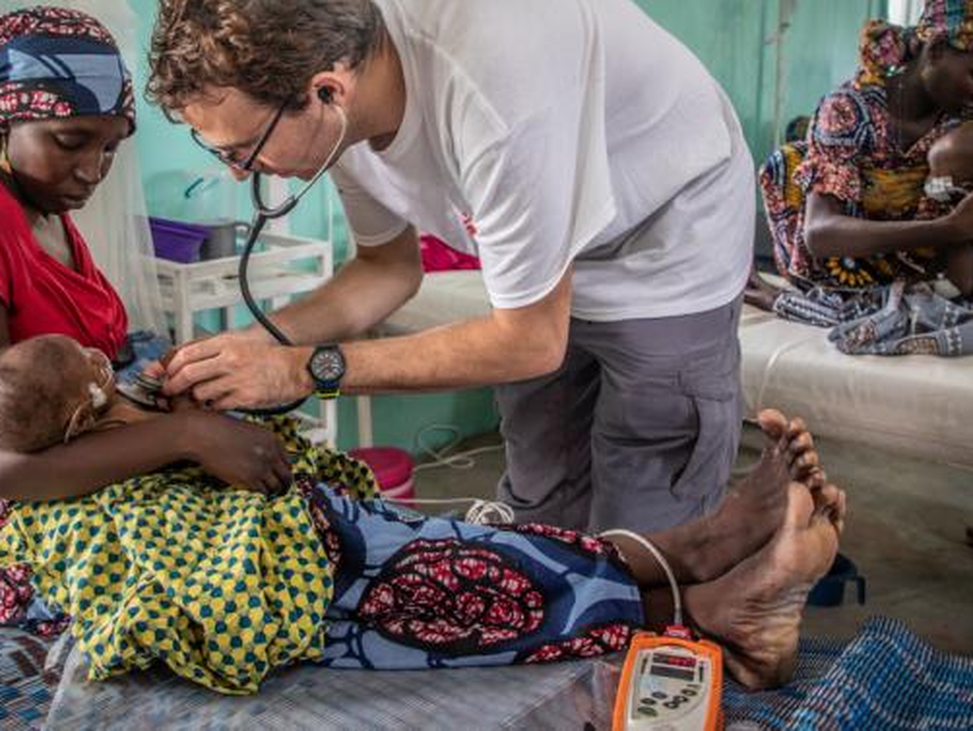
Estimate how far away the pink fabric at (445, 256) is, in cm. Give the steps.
Endpoints: (421, 264), (479, 261)
Actual size: about 22.2 cm
Size in pixels = sqrt((479 - 421)^2 + (264 - 261)^2) = 58 px
Focal length: about 900 px
Distance from the camera = focal length * actual size / size in pixels = 900 * 22.2 / 58 = 344.5 cm
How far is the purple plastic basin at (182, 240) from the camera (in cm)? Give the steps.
Endpoints: (150, 237), (208, 237)
Actual size: about 16.4 cm
Size in pixels = 208 - 150 = 58 px
Distance from the camera = focal length * actual size / size in pixels = 900 * 16.4 / 58 = 254.5 cm
